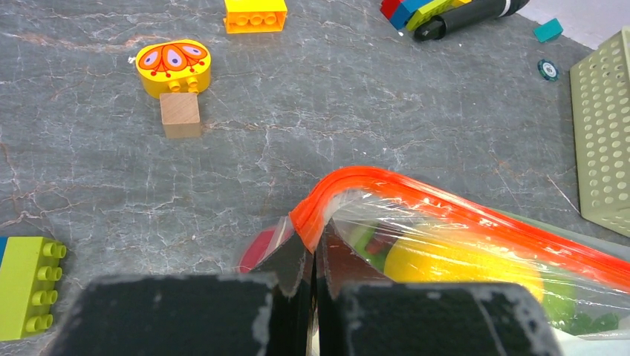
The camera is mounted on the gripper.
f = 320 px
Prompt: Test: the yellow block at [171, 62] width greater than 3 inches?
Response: no

